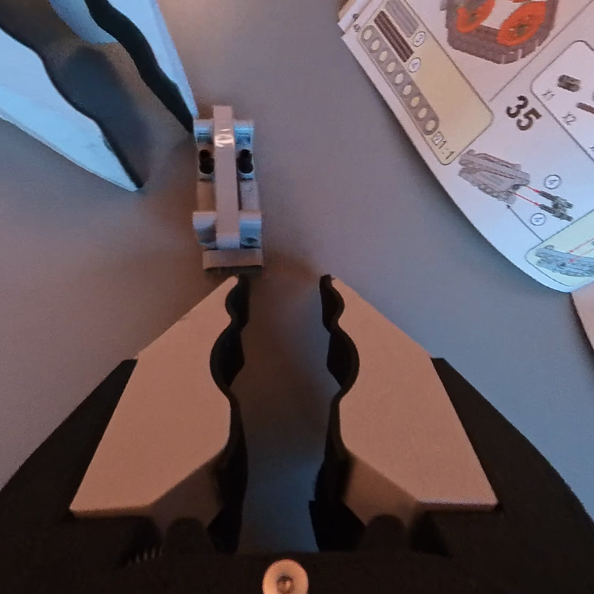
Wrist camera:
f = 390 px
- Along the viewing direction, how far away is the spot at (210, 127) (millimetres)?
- Around 160mm.
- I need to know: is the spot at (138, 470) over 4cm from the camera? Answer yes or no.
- Yes.
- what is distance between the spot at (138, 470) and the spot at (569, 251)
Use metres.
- Around 0.166m.
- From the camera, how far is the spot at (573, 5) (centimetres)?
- Around 13.7cm.
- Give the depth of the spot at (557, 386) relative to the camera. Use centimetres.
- Around 15.9cm.
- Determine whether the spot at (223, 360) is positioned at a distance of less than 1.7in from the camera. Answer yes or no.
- No.
